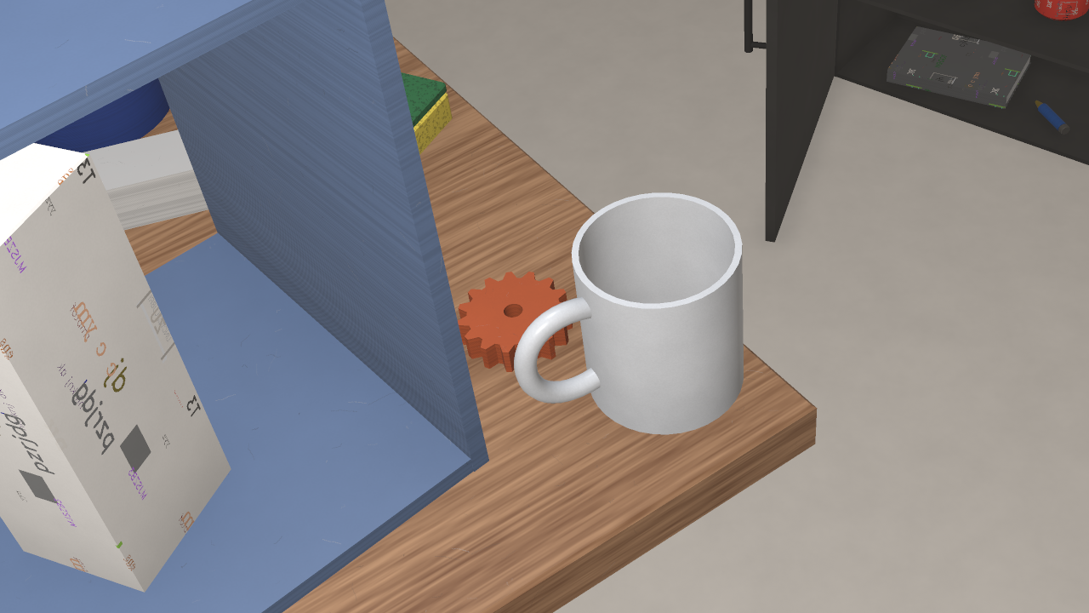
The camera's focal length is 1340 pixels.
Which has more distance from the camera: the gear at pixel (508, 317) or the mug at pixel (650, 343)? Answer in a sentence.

That would be the gear.

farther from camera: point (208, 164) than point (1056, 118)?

No

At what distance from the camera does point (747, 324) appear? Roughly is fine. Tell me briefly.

Maybe 1.81 m.

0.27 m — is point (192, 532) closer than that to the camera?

No

